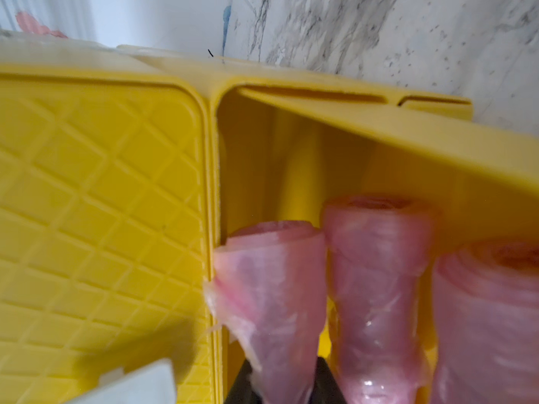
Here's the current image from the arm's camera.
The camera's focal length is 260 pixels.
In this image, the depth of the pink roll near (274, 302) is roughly 0.071m.
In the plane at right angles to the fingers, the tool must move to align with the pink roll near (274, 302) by 0.001m left and 0.039m up.
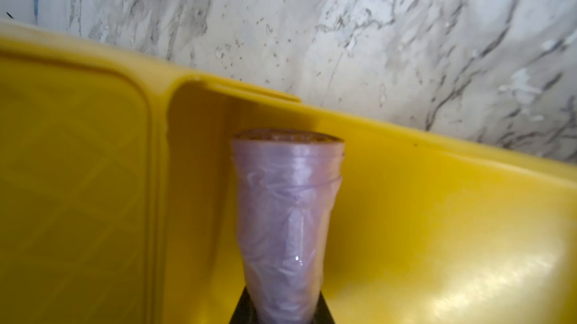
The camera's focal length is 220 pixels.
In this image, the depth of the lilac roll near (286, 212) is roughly 0.061m.
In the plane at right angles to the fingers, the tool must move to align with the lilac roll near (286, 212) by 0.003m right and 0.050m up.
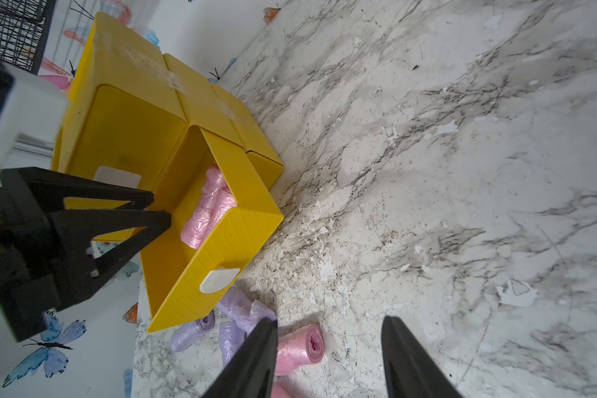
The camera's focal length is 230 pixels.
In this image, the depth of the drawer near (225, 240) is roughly 0.219m.
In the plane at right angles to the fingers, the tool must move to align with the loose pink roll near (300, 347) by 0.026m left and 0.162m down.
